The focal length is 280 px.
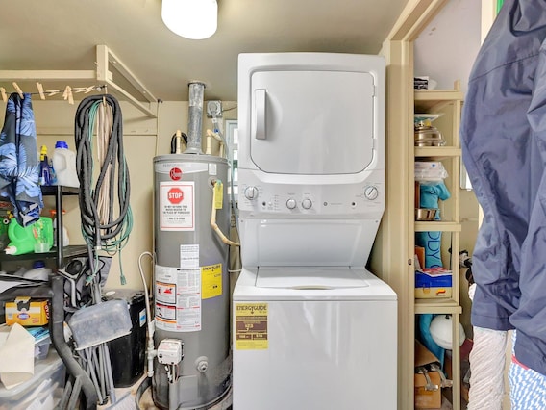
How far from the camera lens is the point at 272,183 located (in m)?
1.30

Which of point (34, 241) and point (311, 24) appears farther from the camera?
point (34, 241)

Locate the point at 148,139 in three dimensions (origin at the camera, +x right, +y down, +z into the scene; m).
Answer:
(-0.95, -0.50, 2.15)

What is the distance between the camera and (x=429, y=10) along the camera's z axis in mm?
1098

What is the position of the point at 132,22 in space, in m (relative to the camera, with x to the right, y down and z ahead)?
(-0.60, -0.78, 1.20)

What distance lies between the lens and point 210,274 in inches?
61.4

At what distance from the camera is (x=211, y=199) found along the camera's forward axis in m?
1.57

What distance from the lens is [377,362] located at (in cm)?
110

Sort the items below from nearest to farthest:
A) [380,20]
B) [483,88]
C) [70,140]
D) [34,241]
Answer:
1. [483,88]
2. [380,20]
3. [34,241]
4. [70,140]

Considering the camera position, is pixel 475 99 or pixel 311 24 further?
pixel 311 24

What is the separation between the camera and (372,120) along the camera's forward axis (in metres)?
1.31

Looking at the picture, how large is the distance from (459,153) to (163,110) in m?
1.93

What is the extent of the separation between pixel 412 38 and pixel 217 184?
1.17 m

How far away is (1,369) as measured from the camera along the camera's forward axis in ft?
3.80

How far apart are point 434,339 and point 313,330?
0.83 meters

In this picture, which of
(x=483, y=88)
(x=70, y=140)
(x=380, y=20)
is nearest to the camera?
(x=483, y=88)

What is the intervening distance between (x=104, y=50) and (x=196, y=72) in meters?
0.47

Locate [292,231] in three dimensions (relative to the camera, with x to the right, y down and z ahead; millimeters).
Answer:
(95, 130, 1395)

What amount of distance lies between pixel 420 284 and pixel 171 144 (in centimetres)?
181

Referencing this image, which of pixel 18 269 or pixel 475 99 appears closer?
pixel 475 99

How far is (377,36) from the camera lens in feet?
4.40

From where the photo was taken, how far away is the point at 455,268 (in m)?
1.42

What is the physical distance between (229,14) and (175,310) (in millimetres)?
1418
